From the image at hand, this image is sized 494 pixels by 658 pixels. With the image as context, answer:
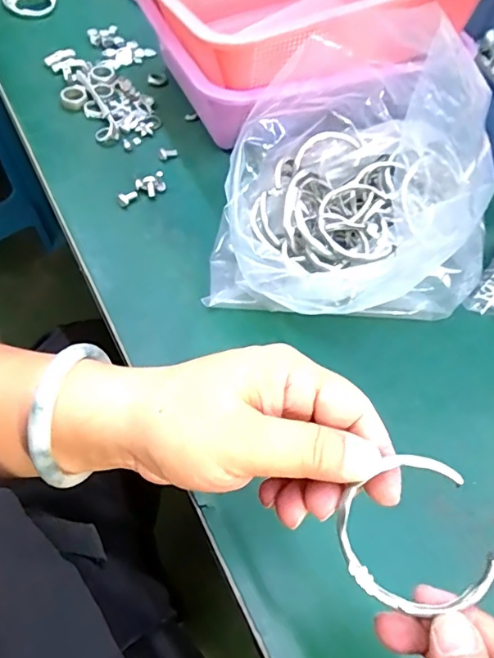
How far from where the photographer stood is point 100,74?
533mm

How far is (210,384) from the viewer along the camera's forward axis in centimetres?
20.6

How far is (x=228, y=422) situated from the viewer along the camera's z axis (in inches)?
7.66

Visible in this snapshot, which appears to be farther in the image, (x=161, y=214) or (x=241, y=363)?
(x=161, y=214)

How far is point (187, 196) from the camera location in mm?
468

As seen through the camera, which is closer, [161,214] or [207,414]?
[207,414]

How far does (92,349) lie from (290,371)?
102 mm

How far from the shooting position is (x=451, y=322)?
425 mm

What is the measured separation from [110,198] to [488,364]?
346 millimetres

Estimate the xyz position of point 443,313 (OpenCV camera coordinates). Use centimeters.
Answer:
(15.7, -1.2, 41.6)

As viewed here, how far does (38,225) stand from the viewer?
3.793 ft

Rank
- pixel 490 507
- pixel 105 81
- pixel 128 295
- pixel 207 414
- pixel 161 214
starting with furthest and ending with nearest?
pixel 105 81 > pixel 161 214 > pixel 128 295 > pixel 490 507 > pixel 207 414

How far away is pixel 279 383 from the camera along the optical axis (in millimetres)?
207

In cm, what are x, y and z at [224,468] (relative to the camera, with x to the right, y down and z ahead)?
(-0.9, 5.3, 19.3)

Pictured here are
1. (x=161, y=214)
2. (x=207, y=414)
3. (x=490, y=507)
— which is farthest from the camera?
(x=161, y=214)

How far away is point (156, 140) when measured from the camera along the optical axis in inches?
19.61

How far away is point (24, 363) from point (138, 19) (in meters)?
0.51

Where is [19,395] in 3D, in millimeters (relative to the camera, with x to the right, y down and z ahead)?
(-111, 33, 241)

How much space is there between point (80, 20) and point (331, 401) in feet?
1.95

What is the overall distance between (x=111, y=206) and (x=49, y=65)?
0.21 metres

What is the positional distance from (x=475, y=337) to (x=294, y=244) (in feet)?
0.58

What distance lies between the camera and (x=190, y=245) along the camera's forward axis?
0.43 m

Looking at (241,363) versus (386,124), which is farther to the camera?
(386,124)
